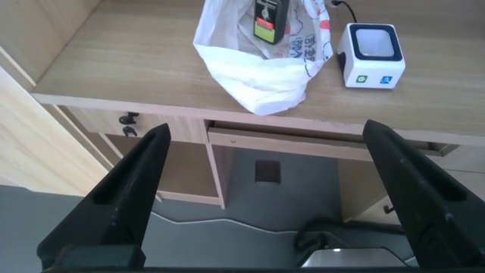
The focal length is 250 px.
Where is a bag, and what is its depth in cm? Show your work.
Pixel: (263, 72)
Edge pixels: (201, 57), (329, 57)
Apparent size = 329 − 201 = 128 px
Physical size ≈ 21.1 cm
Distance = focal length × physical size / apparent size = 250 × 21.1 / 128 = 41.2 cm
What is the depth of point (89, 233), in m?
0.071
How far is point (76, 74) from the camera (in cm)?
47.5
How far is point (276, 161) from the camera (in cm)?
117.0
